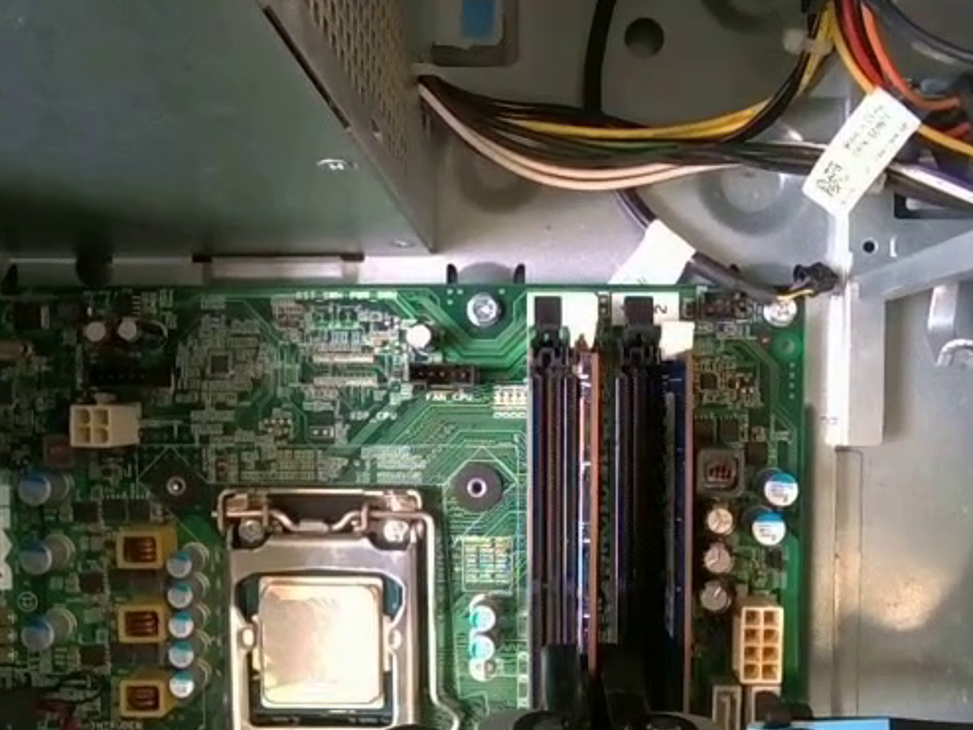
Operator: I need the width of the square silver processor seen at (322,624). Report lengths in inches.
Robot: 1.2in or so.
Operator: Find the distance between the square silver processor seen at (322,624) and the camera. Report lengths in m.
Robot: Approximately 0.190m.
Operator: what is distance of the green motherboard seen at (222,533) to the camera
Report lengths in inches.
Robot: It's roughly 7.6in from the lens.
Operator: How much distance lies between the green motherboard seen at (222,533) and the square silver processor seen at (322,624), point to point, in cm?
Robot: My estimate is 3.4cm.
